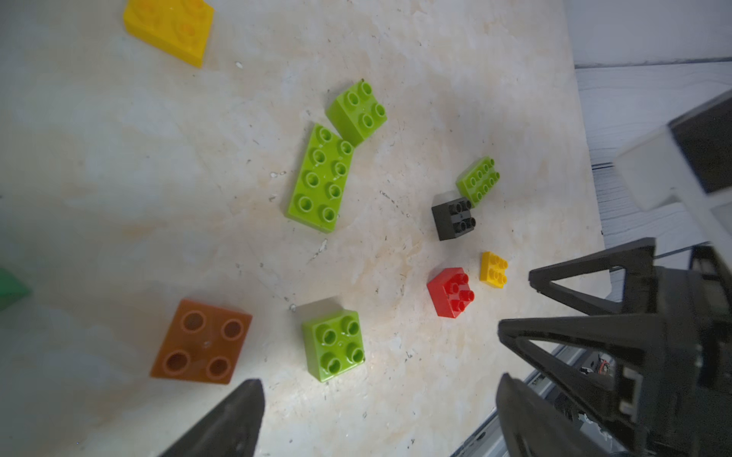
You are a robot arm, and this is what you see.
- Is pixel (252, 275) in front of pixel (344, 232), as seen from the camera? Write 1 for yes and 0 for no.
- 1
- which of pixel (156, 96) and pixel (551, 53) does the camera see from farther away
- Pixel (551, 53)
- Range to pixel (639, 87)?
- 49.0 cm
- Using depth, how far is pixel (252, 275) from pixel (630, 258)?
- 23.8 cm
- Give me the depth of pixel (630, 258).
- 16.7 cm
